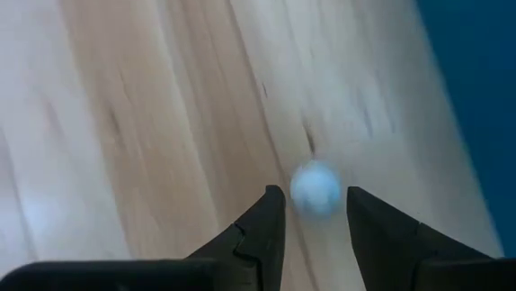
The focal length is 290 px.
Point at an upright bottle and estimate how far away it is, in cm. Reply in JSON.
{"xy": [315, 188], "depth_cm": 12.3}
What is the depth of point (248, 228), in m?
0.073
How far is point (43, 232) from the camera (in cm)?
13.3
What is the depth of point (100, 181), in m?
0.132
